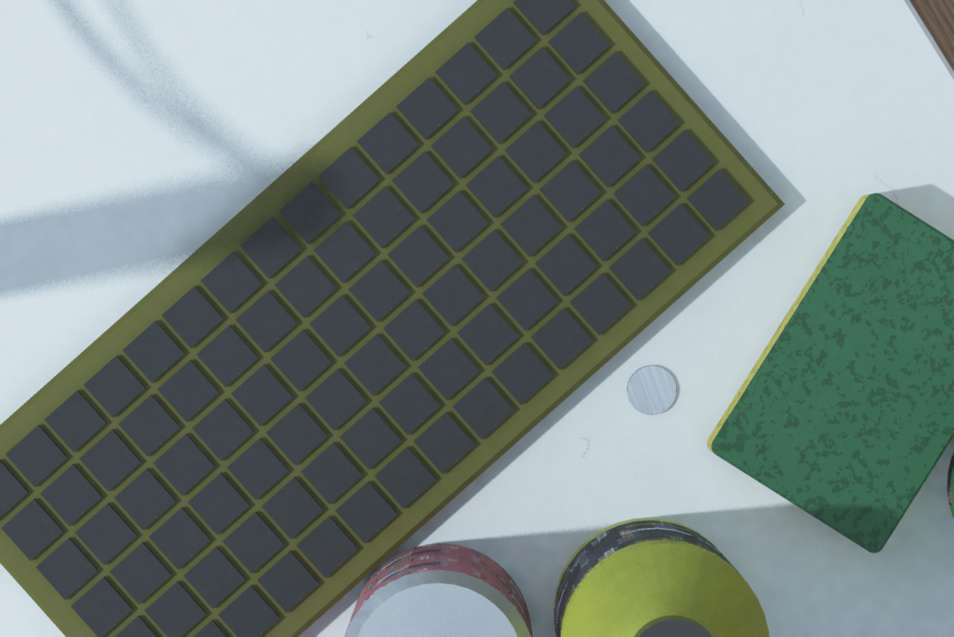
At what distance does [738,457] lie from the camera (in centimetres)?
124.2

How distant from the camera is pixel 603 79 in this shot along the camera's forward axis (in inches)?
49.35

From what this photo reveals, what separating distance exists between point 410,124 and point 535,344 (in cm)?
9.2

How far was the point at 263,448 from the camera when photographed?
125.5 cm

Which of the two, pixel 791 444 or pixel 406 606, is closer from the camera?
pixel 406 606

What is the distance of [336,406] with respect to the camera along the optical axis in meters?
1.25

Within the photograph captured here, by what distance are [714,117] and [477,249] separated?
0.10 metres

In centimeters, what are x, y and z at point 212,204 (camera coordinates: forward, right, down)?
(127.1, -9.7, -4.2)

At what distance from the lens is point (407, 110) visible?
4.113 ft

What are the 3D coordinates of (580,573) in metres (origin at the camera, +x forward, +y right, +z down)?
(1.188, 0.035, 0.088)

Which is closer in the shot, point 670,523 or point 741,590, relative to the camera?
point 741,590

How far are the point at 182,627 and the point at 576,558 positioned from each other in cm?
14.5

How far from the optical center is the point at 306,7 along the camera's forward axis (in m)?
1.27

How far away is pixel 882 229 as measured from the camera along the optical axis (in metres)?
1.24

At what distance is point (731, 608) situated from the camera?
44.67 inches

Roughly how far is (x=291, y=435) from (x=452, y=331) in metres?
0.07
